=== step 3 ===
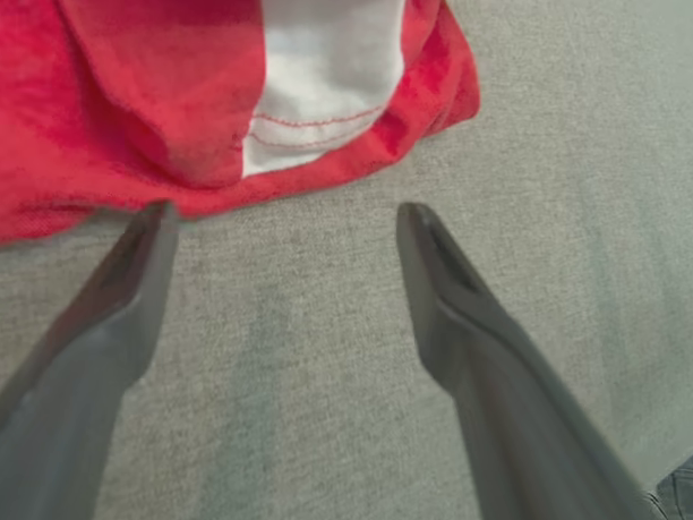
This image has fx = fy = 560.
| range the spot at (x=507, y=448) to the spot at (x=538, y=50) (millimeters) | 203 |
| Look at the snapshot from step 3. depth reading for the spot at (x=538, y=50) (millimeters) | 233 |
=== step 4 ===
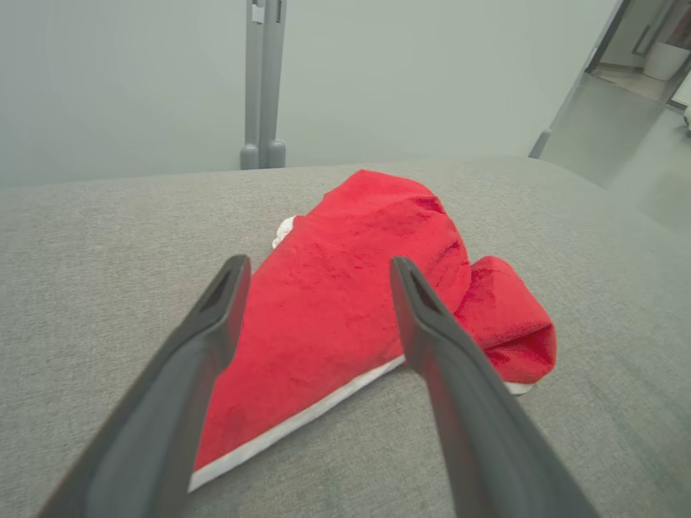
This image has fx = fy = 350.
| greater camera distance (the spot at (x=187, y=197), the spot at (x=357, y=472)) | spot at (x=187, y=197) |
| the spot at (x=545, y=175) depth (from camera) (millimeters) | 527 |
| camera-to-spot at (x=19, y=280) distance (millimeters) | 206 |
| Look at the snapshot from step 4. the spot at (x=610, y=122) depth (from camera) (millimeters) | 2252 |
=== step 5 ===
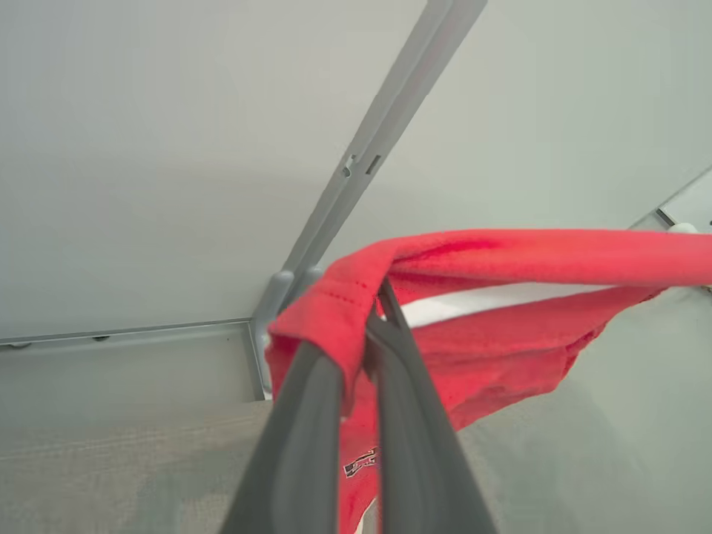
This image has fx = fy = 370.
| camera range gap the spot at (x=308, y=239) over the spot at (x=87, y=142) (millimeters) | 213 |
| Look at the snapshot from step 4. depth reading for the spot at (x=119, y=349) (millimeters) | 191 |
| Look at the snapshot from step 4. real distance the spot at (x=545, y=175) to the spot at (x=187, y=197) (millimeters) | 486 |
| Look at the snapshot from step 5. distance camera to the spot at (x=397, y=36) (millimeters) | 325 |
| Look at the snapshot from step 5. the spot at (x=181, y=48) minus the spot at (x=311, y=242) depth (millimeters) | -259 |
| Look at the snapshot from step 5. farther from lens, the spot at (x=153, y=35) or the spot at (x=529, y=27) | spot at (x=529, y=27) |
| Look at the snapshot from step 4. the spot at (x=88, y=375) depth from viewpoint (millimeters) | 177 |
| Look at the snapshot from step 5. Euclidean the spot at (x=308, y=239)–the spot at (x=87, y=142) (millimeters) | 291 |
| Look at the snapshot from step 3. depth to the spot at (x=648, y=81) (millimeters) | 300 |
